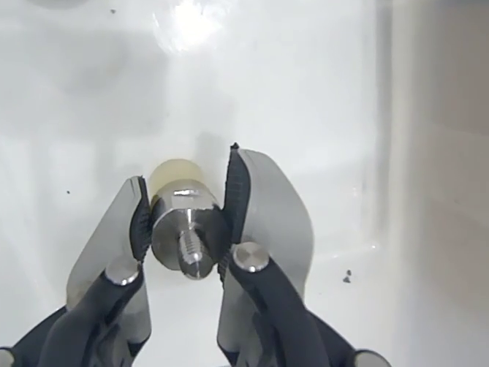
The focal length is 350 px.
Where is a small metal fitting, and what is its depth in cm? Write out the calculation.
Pixel: (190, 232)
Endpoints: (152, 229), (226, 229)
Size in the image = 226 − 152 = 74 px
True size ≈ 2.3 cm
Distance = focal length × true size ÷ size in the image = 350 × 2.3 ÷ 74 = 10.9 cm
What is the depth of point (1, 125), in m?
0.135
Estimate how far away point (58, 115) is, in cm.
13.6
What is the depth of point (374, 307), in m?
0.184
